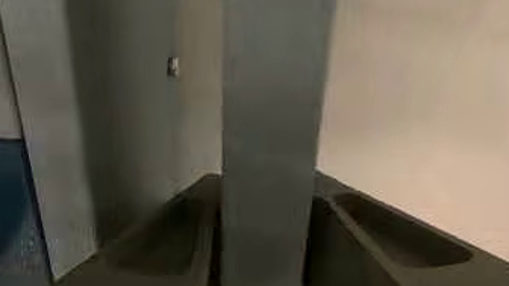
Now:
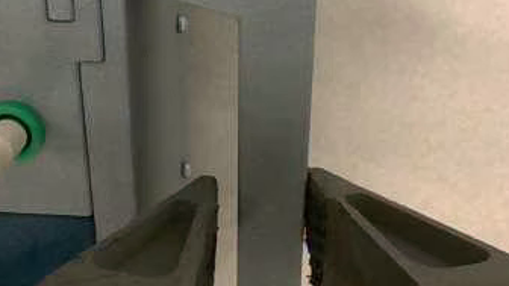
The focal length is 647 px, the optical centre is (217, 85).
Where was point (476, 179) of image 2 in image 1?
out of view
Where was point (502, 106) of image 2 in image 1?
out of view
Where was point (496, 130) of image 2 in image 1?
out of view
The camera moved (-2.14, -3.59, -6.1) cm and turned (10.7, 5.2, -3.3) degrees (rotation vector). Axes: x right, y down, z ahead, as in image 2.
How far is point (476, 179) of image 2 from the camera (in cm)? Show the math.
Match in image 1: out of view, so can't triangulate
Estimated depth ≈ 23.7 cm
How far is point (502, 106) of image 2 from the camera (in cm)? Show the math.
Match in image 1: out of view, so can't triangulate
Estimated depth ≈ 22.6 cm
